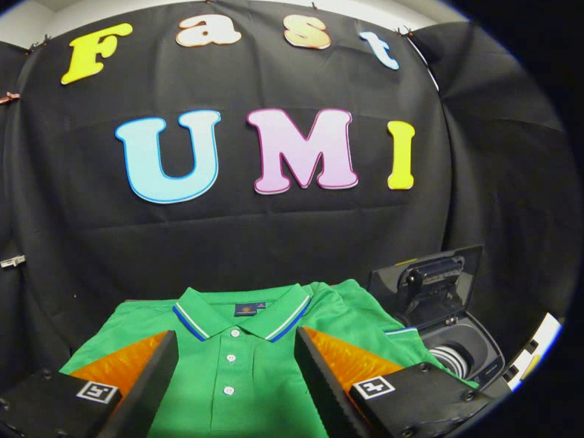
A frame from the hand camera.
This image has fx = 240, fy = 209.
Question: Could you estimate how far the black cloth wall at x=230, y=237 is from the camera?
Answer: 73.3 cm

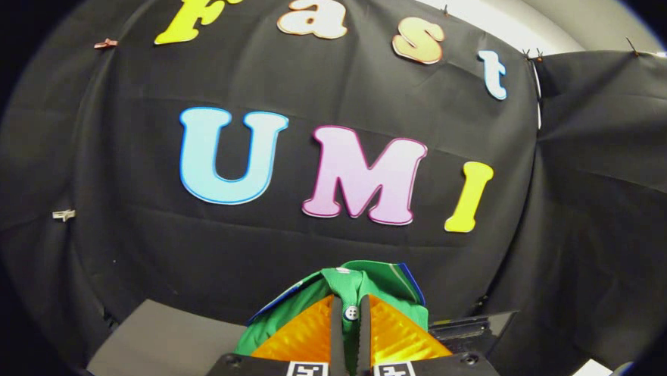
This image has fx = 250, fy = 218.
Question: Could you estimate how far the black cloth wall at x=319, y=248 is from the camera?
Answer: 74.4 cm

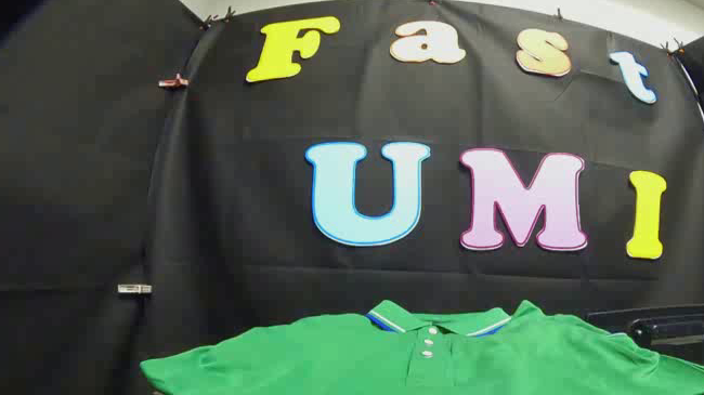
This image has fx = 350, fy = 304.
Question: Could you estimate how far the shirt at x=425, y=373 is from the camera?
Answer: 21.1 cm

